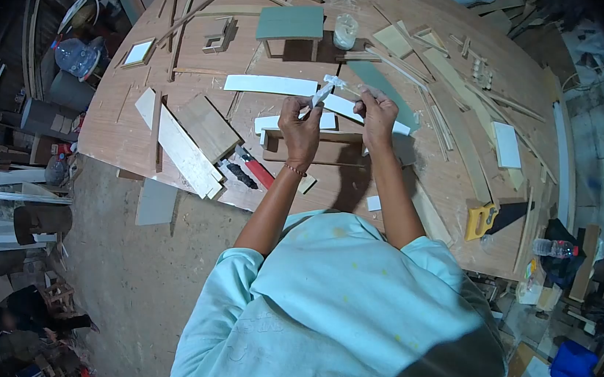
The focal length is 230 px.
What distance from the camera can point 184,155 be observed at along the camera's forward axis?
1.835 feet

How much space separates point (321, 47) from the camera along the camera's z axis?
0.600 metres

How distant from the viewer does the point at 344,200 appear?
1.821 feet

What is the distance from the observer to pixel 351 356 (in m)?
0.158

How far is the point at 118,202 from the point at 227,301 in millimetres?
1822

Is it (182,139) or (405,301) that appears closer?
(405,301)

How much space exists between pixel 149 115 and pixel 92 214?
1.753 meters

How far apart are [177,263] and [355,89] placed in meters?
1.490

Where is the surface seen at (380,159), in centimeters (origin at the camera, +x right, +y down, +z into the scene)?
(12.7, -4.7, 34.9)

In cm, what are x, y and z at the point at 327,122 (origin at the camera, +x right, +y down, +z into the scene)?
(6.4, -16.8, 55.3)

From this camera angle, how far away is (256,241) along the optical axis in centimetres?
34.3

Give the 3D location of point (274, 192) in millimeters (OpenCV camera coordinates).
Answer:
(-43, 5, 357)

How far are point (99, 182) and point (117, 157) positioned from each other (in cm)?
136.1

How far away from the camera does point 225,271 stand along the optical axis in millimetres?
274

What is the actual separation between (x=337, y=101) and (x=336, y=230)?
372mm

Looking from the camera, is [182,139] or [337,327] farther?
[182,139]

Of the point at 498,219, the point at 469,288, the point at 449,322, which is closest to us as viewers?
the point at 449,322

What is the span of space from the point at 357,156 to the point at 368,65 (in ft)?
0.981

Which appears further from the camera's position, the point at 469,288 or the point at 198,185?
the point at 198,185

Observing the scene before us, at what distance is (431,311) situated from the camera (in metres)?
0.183

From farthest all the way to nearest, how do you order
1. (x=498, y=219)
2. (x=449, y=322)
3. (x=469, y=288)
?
1. (x=498, y=219)
2. (x=469, y=288)
3. (x=449, y=322)

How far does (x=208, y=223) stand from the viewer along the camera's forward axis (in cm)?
133.3

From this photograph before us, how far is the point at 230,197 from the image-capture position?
1.850ft
